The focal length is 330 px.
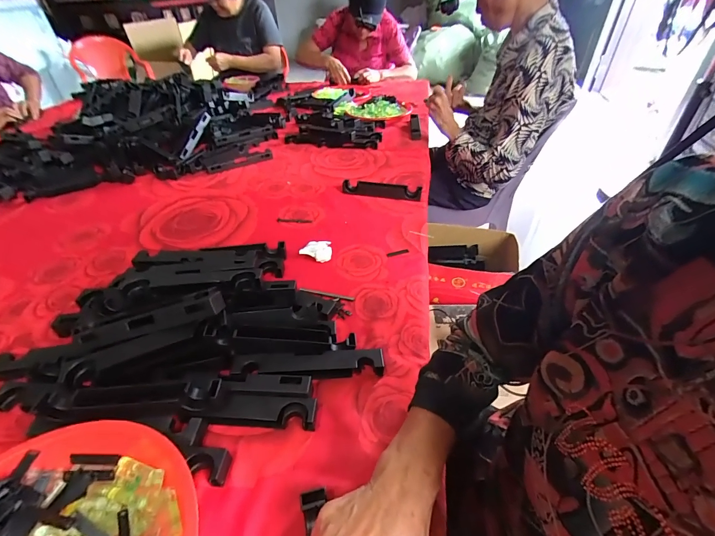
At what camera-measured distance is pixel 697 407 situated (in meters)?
0.166

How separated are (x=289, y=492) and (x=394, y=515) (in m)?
0.141

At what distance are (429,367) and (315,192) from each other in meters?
0.636

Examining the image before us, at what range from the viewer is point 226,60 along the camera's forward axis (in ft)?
5.821

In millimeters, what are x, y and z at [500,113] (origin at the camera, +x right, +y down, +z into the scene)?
(406, -439, 952)

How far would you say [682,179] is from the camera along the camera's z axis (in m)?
0.195

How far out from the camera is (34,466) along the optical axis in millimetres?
314

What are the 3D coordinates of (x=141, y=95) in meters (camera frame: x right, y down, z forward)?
(-0.707, -0.566, 1.097)

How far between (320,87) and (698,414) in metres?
1.784

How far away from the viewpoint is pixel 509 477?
30.9cm

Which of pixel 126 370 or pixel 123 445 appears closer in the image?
pixel 123 445

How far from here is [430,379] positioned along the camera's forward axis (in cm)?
34.6

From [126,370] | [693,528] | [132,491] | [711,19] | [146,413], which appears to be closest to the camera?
[693,528]

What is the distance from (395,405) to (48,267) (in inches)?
28.61

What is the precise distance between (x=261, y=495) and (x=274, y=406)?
86 millimetres

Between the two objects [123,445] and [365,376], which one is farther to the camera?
[365,376]

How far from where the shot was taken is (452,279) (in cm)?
97.8

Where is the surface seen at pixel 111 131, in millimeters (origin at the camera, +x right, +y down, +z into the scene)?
(-762, -424, 1037)

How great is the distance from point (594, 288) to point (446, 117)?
98.8 centimetres

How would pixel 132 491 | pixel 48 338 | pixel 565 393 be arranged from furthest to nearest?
1. pixel 48 338
2. pixel 132 491
3. pixel 565 393

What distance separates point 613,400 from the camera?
0.209 meters

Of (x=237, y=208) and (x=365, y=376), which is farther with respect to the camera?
(x=237, y=208)

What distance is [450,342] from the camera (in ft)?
1.211
